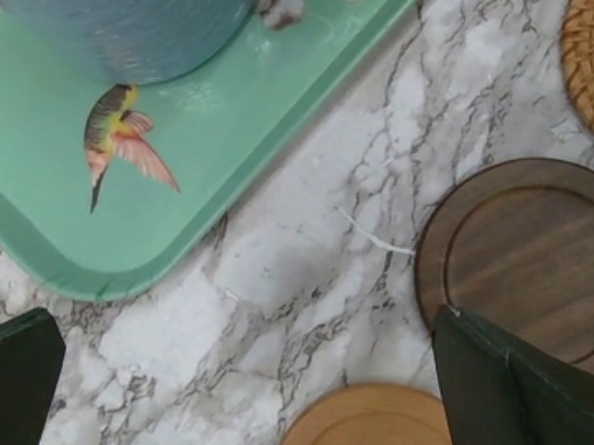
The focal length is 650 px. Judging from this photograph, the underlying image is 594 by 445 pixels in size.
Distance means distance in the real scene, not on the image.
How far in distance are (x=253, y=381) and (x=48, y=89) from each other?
15.2 cm

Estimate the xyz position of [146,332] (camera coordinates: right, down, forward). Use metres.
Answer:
(-0.064, 0.046, 0.269)

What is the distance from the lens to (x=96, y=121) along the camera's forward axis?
0.896 feet

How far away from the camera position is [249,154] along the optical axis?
0.866ft

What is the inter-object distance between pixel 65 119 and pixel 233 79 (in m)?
0.075

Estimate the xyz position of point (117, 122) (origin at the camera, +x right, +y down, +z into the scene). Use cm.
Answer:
(-7.6, -4.2, 27.2)

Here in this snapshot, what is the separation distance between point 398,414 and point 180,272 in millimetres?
105

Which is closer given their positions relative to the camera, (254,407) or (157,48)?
(157,48)

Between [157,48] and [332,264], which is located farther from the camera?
[332,264]

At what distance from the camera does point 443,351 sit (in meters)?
0.144

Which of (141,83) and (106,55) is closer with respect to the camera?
(106,55)

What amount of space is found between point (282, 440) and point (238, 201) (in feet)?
0.322

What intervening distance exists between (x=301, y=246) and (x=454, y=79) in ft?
0.296

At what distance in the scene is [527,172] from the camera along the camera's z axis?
250mm

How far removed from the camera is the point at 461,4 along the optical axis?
26.2 centimetres

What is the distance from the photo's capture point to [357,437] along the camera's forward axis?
251mm

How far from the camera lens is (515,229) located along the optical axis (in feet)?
0.816

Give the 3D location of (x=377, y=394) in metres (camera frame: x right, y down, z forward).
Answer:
(0.031, 0.067, 0.250)

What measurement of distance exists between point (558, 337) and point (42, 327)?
189 mm

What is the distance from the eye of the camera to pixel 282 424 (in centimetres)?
26.0

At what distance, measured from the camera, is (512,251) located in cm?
24.8
